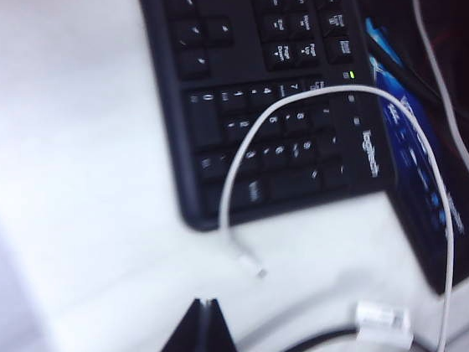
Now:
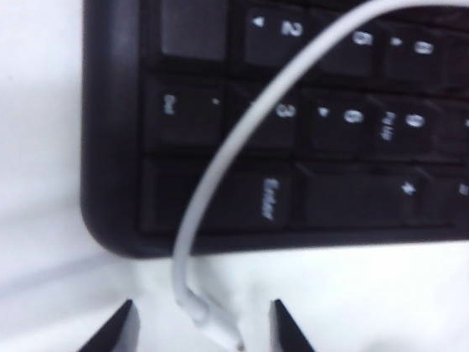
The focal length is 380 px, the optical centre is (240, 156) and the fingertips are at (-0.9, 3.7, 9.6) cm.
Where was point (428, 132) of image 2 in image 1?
[315, 148]
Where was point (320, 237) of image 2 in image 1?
[282, 204]
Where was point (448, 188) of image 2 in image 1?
[335, 169]
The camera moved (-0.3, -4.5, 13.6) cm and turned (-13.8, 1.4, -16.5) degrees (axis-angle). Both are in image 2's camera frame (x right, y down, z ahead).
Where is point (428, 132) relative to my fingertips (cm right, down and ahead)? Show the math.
Same point in image 1: (315, 148)
Lens distortion: small
Corrected for the turn = (315, 148) rotated by (13.8, -1.4, 16.5) degrees = (320, 77)
Shift in x = 320 − 428 = -108 px
Pixels from centre = 320 − 240 = 80 px
Depth = (focal length × move right − pixels from centre × move ahead) / shift = (380 × (-0.3) − 80 × 13.6) / (-108) = (-114 − 1088) / (-108) = -1202 / (-108) = 11.1 cm
Right of the camera = (x − centre x) × depth / focal length = (428 − 240) × 11.1 / 380 = 5.5 cm
Down from the camera = (y − centre y) × depth / focal length = (132 − 156) × 11.1 / 380 = -0.7 cm
Offset = (right, down, depth) − fingertips = (5.5, -0.7, 11.1) − (-0.9, 3.7, 9.6) = (6.4, -4.4, 1.5) cm
Is that point where the fingertips would close? no
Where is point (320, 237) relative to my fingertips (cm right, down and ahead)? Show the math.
Same point in image 1: (282, 204)
Lens distortion: small
Corrected for the turn = (282, 204) rotated by (13.8, -1.4, 16.5) degrees = (270, 122)
Shift in y = 122 − 237 = -115 px
Pixels from centre = 122 − 156 = -34 px
Depth = (focal length × move down − pixels from centre × move ahead) / shift = (380 × (-4.5) − (-34) × 13.6) / (-115) = (-1710 − (-462.4)) / (-115) = -1247.6 / (-115) = 10.8 cm
Right of the camera = (x − centre x) × depth / focal length = (320 − 240) × 10.8 / 380 = 2.3 cm
Down from the camera = (y − centre y) × depth / focal length = (237 − 156) × 10.8 / 380 = 2.3 cm
Offset = (right, down, depth) − fingertips = (2.3, 2.3, 10.8) − (-0.9, 3.7, 9.6) = (3.2, -1.4, 1.2) cm
Is that point where the fingertips would close? no
